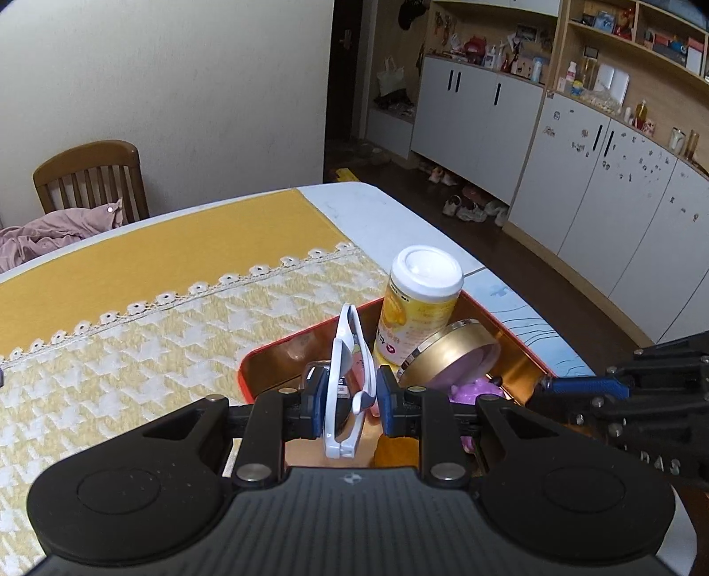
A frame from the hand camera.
Q: What depth would a depth sensor at the camera report for point 221,180? Use millimetres. Leave out the unit.
A: 1085
Q: How far does point 585,180 sit from point 221,180? Use millimetres. Leave out the unit.
A: 1747
Q: What's the camera depth reading for point 362,152? Use millimetres. Leave out the unit.
A: 2640
